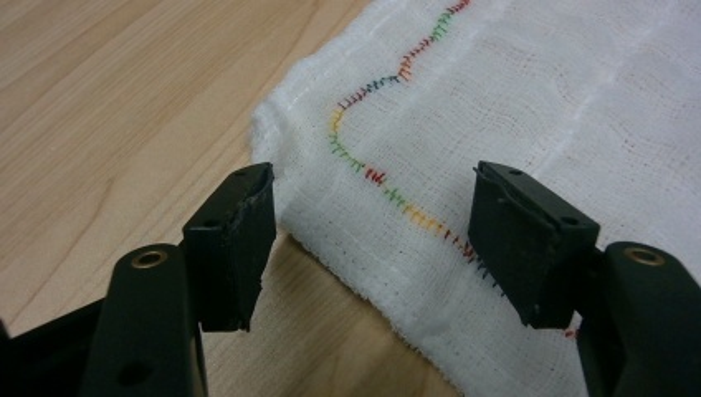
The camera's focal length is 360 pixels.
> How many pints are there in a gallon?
Eight pints
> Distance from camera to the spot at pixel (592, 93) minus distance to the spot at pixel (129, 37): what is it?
-27 millimetres
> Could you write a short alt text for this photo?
Black gripper fingers on either side of a white cloth with colorful stitching on a wooden surface.
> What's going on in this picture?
Two black gripper fingers are positioned over a corner of white fabric with a curving line of multicolored stitches, lying on a light wood-grain surface.
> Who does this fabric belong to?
The photo doesn't show who owns it, so I can't tell.
